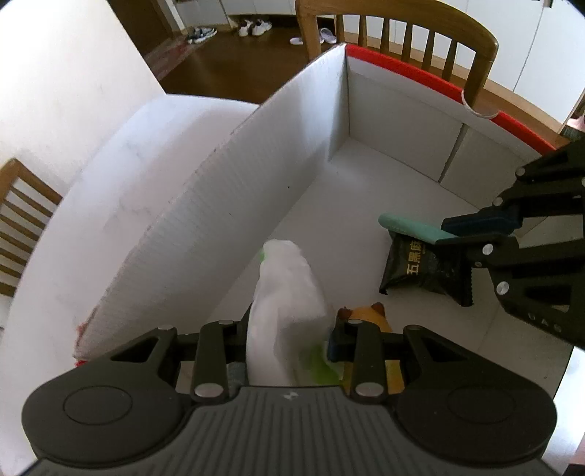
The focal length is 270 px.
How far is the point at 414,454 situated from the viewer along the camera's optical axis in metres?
0.038

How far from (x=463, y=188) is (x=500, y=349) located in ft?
0.468

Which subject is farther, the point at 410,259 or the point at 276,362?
the point at 410,259

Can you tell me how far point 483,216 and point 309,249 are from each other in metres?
0.137

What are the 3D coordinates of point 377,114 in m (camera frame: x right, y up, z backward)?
(0.074, 0.109, -0.203)

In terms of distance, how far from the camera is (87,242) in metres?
0.279

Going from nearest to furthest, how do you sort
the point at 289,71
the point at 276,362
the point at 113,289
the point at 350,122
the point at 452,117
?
the point at 276,362, the point at 113,289, the point at 452,117, the point at 350,122, the point at 289,71

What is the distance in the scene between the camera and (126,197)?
29.0 centimetres

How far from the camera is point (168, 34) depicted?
1986mm

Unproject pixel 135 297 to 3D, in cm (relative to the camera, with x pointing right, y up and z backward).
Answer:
(-8.7, -3.0, -13.6)

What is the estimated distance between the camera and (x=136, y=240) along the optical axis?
26.4 cm

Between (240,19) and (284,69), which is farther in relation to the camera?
(240,19)

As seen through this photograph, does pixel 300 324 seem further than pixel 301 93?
No

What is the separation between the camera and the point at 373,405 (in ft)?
0.176

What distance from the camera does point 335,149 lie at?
0.807 feet

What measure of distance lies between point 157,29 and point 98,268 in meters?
2.901

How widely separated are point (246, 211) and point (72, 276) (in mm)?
266

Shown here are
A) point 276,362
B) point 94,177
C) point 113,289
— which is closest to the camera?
point 276,362

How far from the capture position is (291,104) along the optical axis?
16.0cm

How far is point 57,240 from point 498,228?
0.494 m

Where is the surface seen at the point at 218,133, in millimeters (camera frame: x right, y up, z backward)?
(-84, 131, -297)

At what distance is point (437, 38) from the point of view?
1070 mm

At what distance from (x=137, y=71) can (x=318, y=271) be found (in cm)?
112.5
